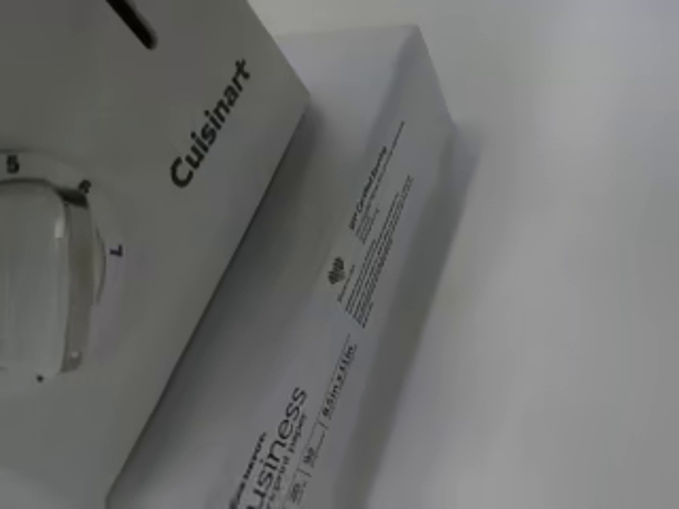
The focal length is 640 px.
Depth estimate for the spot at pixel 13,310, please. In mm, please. About 128 millimeters from the camera.
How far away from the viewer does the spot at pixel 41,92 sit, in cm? Roughly 13.2 centimeters from the viewpoint.
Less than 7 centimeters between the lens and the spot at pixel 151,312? no
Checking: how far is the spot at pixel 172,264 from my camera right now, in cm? Its depth is about 16.4 centimeters.
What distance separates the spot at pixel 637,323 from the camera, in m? 0.191 meters.
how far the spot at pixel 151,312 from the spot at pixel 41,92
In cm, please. About 5.7 centimeters, straight-line.
